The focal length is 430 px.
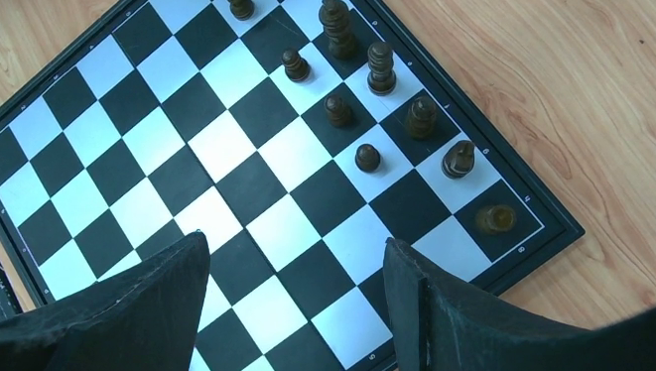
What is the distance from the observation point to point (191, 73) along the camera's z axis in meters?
0.29

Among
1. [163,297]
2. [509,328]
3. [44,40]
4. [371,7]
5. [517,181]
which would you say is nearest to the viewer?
[509,328]

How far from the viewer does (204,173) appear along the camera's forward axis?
0.28m

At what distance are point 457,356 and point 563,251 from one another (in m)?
0.22

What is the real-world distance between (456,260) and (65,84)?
0.984 ft

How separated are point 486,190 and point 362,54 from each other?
114mm

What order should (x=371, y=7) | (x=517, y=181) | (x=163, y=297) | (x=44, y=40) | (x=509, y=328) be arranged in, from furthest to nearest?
(x=44, y=40) → (x=371, y=7) → (x=517, y=181) → (x=163, y=297) → (x=509, y=328)

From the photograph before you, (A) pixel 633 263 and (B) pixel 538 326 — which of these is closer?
(B) pixel 538 326

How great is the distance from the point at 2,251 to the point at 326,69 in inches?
11.50

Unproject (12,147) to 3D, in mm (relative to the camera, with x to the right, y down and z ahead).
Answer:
(-238, -29, 310)

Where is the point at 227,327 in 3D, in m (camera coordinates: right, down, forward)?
(-0.064, 0.090, 0.266)

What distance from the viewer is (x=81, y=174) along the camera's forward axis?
29.6 cm

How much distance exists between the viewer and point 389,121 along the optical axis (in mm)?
265

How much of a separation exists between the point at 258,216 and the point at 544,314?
0.18 meters

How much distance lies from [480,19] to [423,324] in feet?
0.82

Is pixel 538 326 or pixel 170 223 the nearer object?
pixel 538 326

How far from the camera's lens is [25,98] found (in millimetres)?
313

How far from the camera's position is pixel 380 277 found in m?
0.26

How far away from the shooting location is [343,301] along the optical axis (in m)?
0.26

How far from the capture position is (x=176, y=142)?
0.941 ft

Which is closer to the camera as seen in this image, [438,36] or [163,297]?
[163,297]

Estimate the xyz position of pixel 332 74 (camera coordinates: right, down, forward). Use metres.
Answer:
(0.003, -0.071, 0.274)

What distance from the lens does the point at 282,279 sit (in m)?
0.26
